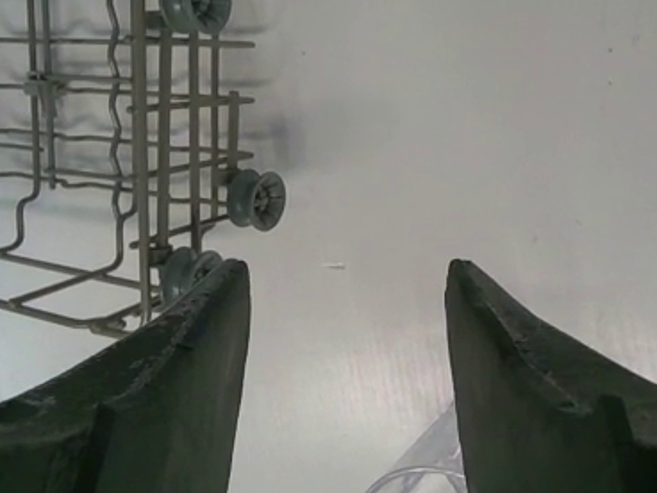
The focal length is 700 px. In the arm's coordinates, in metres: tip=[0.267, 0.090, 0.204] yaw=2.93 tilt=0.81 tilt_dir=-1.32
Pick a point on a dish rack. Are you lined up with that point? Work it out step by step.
Dish rack: at (49, 174)
Where the gripper would land if it went straight down: (528, 146)
Error right in the image ≈ -0.299 m
Error up in the image ≈ -0.033 m
Image right, in the arm's axes = (cos(yaw), sin(yaw)) = (cos(2.93), sin(2.93)) = (-0.978, 0.210)
Image up, in the arm's axes = (-sin(yaw), cos(yaw)) = (-0.210, -0.978)
Move = error right * image right + error up * image up = -0.299 * (-0.978, 0.210) + (-0.033) * (-0.210, -0.978) = (0.299, -0.031) m
New position = tip + move = (0.267, 0.090) + (0.299, -0.031) = (0.566, 0.059) m
Distance to move = sqrt(0.299^2 + (-0.031)^2) = 0.301 m
Lined up (within 0.02 m)? 0.301 >= 0.02, so no
